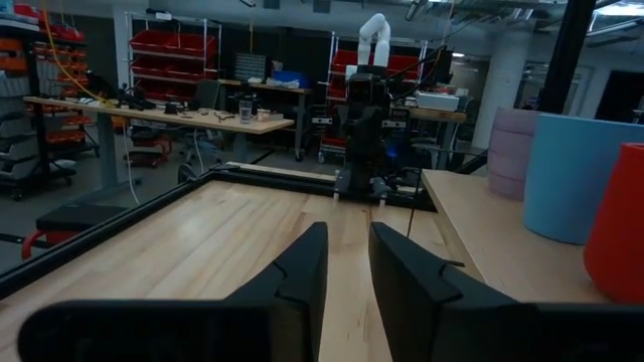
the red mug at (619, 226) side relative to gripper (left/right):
right
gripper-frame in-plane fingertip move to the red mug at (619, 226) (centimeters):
right: 16.1; down: 3.2
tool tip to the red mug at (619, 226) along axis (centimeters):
7.2
